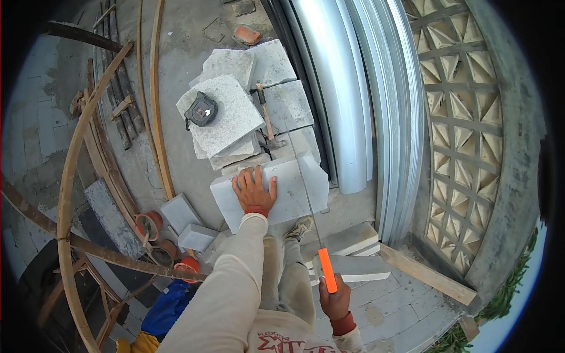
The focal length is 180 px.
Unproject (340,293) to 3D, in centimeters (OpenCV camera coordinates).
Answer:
(14.7, 25.9, 34.2)

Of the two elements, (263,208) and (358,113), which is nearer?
(263,208)

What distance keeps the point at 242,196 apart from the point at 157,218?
1.18 meters

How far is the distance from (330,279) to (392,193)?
3.022 ft

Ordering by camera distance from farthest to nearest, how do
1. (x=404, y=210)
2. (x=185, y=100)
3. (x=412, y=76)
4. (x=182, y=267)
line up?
1. (x=182, y=267)
2. (x=404, y=210)
3. (x=412, y=76)
4. (x=185, y=100)

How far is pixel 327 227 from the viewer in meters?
1.33

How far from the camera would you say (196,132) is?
49.6 centimetres

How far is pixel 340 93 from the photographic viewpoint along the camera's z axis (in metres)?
0.66

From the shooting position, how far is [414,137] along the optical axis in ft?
2.56

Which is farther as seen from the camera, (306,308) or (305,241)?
(305,241)

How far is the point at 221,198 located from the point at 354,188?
789mm

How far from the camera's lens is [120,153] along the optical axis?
111.1 cm

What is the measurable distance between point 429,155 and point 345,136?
2.523 ft

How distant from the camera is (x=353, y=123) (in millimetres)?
750

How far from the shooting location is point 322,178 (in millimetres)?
563

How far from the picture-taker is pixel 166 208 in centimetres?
113.6

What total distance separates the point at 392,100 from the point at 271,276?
95.2 cm

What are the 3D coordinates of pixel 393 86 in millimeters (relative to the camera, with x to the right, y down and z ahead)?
(568, -460, 653)

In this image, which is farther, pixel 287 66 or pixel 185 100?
pixel 287 66

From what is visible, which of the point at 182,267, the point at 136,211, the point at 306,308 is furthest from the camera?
the point at 182,267

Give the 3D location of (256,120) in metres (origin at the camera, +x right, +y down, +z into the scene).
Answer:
(-0.056, -0.173, 0.489)

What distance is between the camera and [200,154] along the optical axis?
0.59 meters

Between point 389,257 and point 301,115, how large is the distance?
138.3 cm
